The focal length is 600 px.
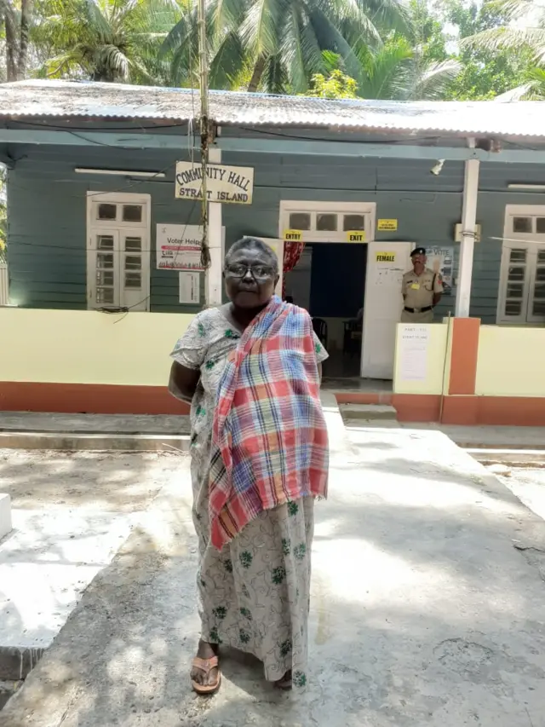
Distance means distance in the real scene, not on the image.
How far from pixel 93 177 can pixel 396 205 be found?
167 inches

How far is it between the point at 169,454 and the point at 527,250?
5.87 m

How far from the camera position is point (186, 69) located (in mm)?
17859

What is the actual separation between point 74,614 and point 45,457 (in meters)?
3.82

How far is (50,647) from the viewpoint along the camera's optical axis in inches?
90.5

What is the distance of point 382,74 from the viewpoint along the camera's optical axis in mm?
16172

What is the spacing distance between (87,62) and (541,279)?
14.7m

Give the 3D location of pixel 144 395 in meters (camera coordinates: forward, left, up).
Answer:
(7.15, 1.53, -0.38)

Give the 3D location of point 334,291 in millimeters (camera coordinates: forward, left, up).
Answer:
(12375, -1273, 1475)

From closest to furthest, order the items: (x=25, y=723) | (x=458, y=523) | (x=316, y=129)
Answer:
(x=25, y=723)
(x=458, y=523)
(x=316, y=129)

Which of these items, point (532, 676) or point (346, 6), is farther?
point (346, 6)

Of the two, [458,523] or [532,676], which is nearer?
[532,676]

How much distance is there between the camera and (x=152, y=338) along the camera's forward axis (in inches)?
277

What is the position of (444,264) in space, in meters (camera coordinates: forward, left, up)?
(8.50, -2.44, 1.40)

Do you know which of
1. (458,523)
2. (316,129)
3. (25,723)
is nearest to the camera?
(25,723)

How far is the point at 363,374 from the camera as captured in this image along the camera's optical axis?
8547 mm

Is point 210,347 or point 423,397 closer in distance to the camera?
point 210,347

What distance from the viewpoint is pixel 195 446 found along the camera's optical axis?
199 cm

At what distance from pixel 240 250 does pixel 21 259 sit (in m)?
7.48

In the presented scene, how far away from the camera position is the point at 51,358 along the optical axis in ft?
23.3

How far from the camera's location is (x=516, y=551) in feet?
10.7

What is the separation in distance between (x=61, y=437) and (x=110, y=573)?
143 inches

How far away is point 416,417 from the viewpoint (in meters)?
7.29
